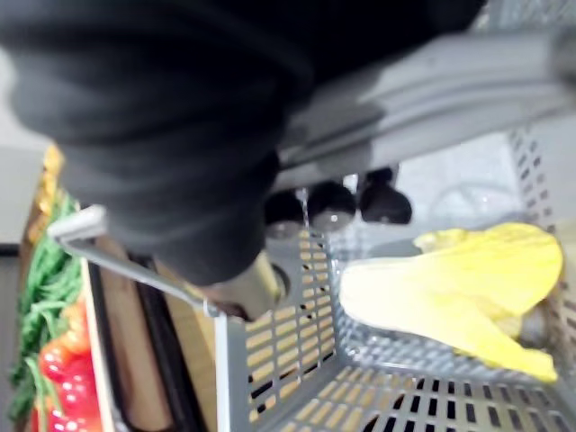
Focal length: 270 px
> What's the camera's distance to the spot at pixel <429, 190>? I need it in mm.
Around 302 mm
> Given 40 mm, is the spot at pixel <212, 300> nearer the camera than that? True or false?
False
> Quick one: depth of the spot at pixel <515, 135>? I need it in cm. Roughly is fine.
Around 25 cm
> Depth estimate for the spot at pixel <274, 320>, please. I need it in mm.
Around 266 mm
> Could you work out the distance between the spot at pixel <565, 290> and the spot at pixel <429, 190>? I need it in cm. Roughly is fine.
Around 14 cm
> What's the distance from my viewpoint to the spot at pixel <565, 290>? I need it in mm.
Around 207 mm
